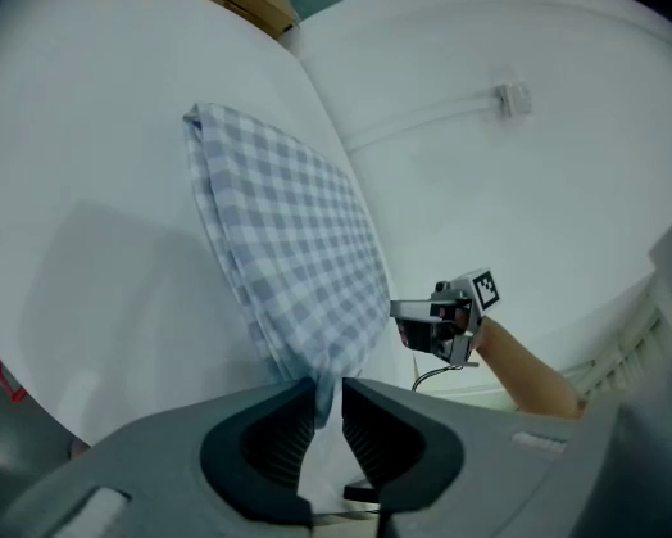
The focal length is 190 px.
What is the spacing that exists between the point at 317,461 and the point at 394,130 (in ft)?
2.195

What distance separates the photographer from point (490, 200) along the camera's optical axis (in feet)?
1.642

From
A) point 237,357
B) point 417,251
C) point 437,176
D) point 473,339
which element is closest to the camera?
point 237,357

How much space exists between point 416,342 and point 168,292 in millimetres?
337

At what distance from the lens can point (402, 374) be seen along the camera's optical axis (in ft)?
1.719

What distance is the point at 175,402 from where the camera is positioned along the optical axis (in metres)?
0.065

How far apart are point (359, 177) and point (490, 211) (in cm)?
42.8

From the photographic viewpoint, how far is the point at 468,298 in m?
0.256

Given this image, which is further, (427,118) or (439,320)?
(427,118)

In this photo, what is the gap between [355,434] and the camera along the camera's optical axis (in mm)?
81

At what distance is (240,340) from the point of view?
0.365 feet

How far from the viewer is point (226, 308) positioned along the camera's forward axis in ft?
0.356

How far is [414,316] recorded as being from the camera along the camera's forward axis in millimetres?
264

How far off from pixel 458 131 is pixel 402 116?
0.517ft

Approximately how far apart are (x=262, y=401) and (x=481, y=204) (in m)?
0.709

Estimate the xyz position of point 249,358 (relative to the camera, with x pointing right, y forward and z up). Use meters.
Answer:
(-0.057, 0.113, -0.059)

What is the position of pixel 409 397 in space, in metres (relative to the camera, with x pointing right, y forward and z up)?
(0.032, 0.070, -0.055)

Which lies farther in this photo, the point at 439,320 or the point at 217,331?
the point at 439,320

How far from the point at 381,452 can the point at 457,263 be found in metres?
0.740

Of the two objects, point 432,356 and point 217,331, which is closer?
point 217,331

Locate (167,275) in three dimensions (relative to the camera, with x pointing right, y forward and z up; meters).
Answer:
(-0.087, 0.081, -0.002)

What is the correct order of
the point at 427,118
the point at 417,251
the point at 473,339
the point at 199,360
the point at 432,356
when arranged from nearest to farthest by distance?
the point at 199,360, the point at 473,339, the point at 427,118, the point at 417,251, the point at 432,356

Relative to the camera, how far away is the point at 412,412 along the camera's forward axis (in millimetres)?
56
